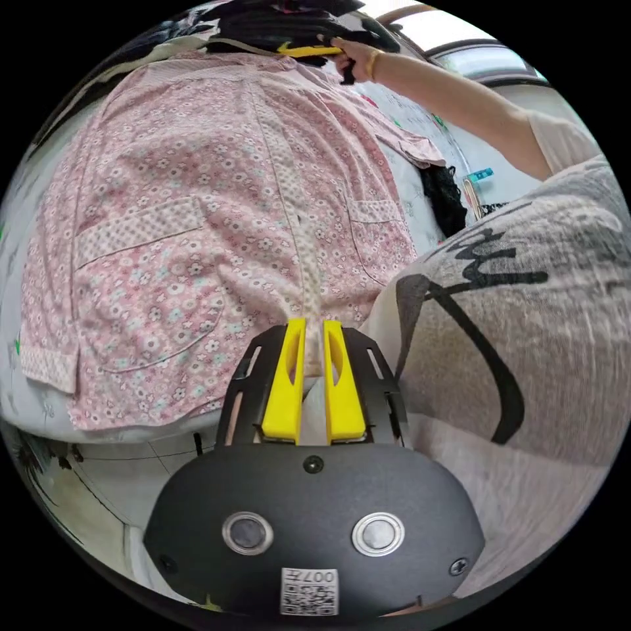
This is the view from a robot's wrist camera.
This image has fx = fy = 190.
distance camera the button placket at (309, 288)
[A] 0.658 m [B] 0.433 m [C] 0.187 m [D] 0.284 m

C

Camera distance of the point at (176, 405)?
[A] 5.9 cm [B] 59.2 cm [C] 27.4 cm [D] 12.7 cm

D

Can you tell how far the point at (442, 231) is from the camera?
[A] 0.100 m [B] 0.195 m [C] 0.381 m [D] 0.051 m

C

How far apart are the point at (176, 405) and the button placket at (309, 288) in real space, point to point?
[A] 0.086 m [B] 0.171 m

B

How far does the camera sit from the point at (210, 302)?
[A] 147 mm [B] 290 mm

A

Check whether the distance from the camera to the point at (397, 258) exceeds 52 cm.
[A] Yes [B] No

B

